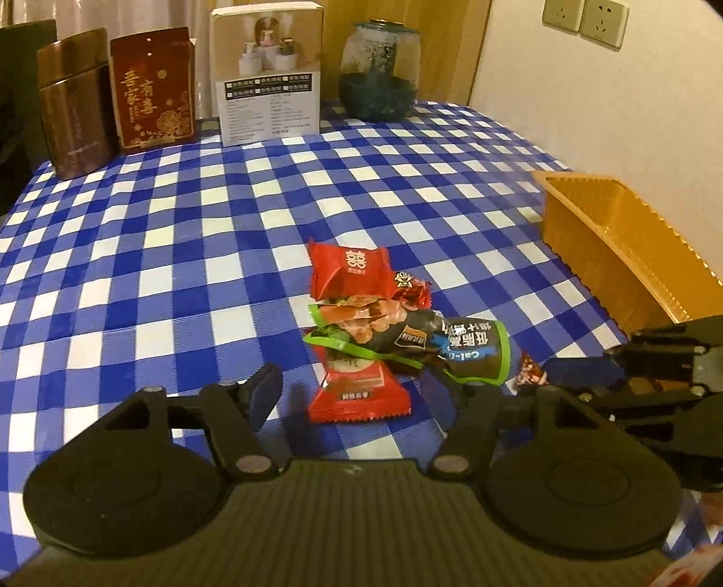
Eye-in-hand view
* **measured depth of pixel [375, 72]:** 0.425 meters
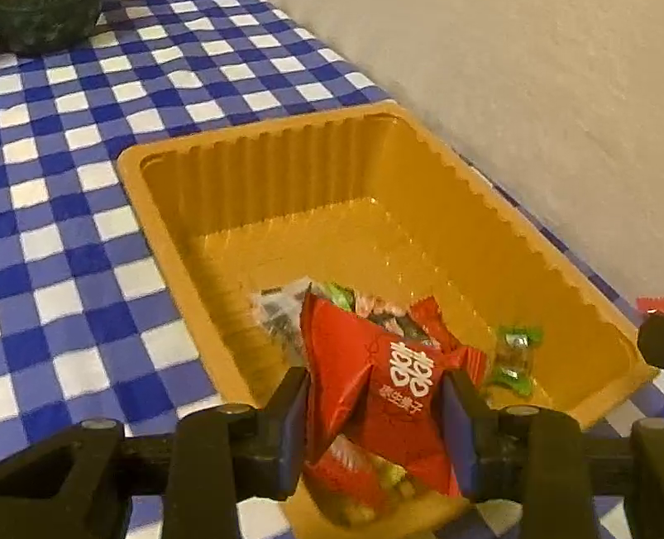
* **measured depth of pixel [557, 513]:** 0.069 meters
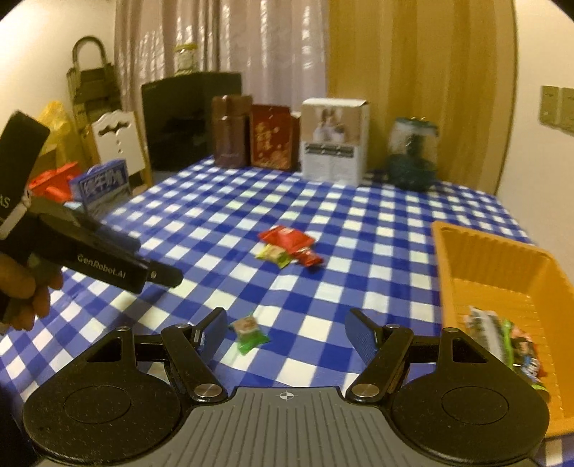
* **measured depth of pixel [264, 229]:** 0.423 meters
